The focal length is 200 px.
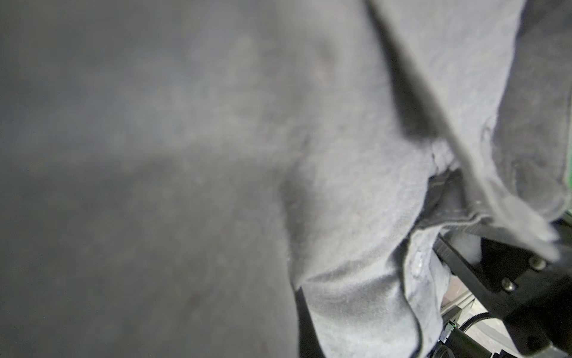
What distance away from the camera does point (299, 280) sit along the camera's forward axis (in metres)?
0.086

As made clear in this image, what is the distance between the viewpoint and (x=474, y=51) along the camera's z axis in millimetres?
55

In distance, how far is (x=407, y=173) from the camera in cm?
6.5

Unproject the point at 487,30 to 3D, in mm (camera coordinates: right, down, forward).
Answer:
(56, -38, 55)

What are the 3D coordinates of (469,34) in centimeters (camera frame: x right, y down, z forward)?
(4.9, -3.6, 5.3)

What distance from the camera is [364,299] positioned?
0.119m

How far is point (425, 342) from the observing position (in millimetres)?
135

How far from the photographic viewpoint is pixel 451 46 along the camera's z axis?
0.053 metres

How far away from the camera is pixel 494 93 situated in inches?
2.43

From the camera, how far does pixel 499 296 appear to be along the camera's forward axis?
0.431ft

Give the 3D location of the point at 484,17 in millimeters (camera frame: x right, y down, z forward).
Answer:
(54, -40, 54)

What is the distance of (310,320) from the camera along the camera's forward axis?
2.74 inches
